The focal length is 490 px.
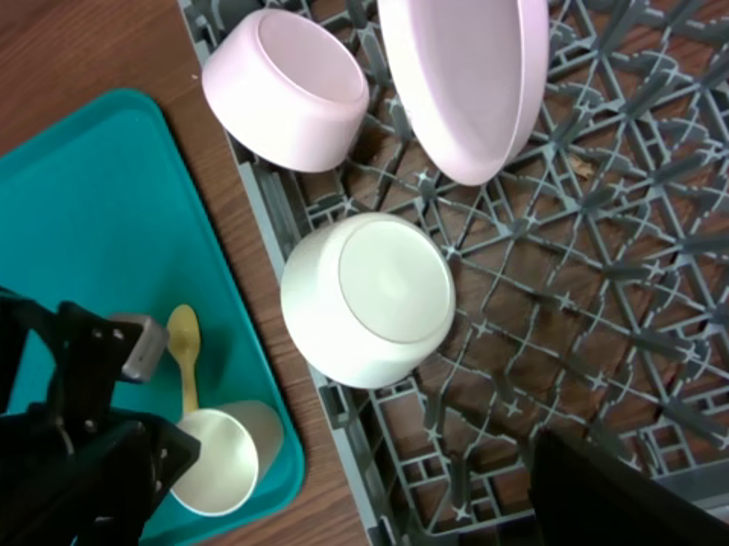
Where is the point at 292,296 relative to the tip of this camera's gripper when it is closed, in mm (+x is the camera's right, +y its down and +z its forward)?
(-41, -20, 216)

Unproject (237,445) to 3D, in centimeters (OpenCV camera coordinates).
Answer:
(-10.2, 13.8, 39.1)

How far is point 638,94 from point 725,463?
0.884 feet

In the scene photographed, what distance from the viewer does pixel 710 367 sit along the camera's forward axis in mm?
363

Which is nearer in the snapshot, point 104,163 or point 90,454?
point 90,454

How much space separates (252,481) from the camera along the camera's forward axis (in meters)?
0.36

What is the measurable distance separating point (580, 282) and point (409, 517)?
23.2 cm

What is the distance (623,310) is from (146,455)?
1.228 ft

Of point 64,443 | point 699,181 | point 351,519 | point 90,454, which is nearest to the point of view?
point 90,454

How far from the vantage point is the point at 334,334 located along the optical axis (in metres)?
0.29

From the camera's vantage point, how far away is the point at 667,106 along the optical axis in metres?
0.37

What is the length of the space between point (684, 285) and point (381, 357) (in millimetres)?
242

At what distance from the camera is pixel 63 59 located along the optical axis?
47.7cm

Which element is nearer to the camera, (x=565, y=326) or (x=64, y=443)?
(x=64, y=443)

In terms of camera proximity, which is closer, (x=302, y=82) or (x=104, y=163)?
(x=302, y=82)

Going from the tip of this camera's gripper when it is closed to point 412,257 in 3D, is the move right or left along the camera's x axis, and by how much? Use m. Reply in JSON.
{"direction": "right", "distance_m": 0.035}

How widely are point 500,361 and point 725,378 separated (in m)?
0.15

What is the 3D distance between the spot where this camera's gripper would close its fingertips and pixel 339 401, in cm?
25.7

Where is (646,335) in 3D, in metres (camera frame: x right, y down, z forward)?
(0.208, 0.047, 0.373)

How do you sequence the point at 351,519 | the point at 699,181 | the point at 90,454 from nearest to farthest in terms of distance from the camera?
1. the point at 90,454
2. the point at 699,181
3. the point at 351,519

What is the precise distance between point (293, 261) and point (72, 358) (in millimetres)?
145

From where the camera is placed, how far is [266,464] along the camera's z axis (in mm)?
371

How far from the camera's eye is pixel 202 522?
44.5 centimetres

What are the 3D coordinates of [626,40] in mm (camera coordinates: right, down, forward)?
(197, -176, 377)

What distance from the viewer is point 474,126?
12.69 inches

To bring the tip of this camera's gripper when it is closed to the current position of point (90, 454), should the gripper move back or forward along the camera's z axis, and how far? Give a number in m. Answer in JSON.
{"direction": "back", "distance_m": 0.019}

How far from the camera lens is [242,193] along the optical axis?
1.448 ft
